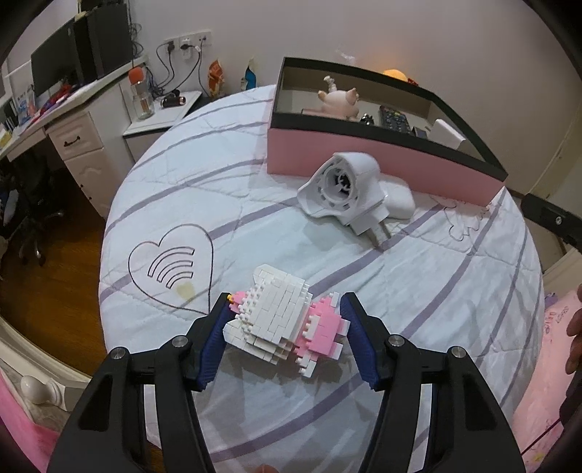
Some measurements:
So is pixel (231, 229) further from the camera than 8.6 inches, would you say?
no
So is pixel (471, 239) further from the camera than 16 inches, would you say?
no
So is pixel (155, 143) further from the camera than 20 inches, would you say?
no
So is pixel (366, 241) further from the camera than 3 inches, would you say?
yes
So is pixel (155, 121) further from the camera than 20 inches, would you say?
yes
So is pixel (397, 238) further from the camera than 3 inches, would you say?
yes
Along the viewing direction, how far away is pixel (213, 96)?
35.9 inches
